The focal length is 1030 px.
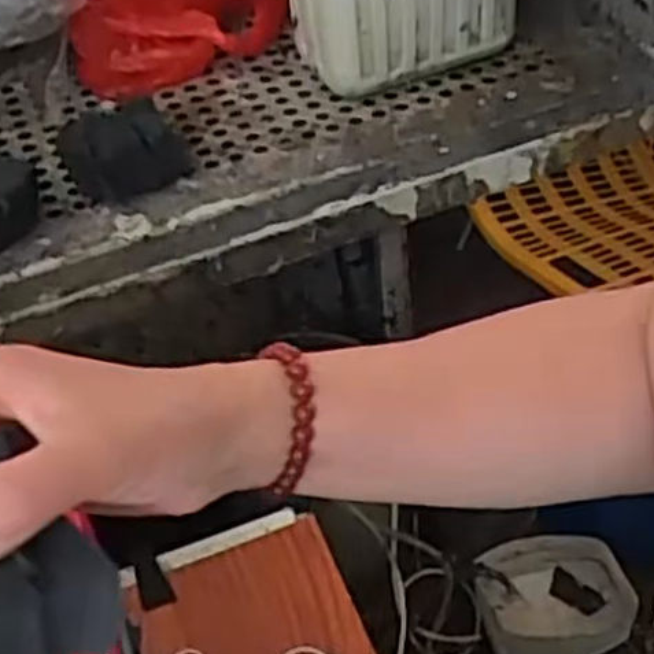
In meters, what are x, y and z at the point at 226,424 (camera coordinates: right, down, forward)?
(-0.035, 0.034, 0.363)

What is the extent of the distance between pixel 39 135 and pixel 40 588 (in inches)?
29.21

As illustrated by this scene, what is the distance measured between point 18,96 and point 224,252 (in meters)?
0.343

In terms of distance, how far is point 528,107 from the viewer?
3.015 ft

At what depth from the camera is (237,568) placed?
2.313 ft

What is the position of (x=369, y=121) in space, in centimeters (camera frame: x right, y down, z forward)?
(3.9, -18.7, 93.6)

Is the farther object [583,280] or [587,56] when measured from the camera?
[583,280]

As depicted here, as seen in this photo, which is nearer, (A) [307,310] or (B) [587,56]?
(B) [587,56]

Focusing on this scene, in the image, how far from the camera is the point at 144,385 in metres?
0.360

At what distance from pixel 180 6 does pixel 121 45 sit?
0.069m

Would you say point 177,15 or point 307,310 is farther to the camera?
point 307,310

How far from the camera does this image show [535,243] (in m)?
1.385

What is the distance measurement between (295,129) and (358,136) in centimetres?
6.2

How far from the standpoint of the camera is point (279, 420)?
0.378 metres

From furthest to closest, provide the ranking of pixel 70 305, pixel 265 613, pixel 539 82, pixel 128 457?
pixel 539 82, pixel 70 305, pixel 265 613, pixel 128 457

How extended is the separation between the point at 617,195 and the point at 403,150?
26.77 inches

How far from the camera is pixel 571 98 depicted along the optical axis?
91.9 cm

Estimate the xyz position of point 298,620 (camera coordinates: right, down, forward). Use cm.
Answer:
(-1.8, 19.2, 68.1)

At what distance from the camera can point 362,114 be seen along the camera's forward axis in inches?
37.23

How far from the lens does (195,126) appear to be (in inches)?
37.99

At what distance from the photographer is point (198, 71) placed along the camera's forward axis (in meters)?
1.009

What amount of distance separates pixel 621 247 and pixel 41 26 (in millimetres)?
796

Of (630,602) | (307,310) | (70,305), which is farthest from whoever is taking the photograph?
(307,310)
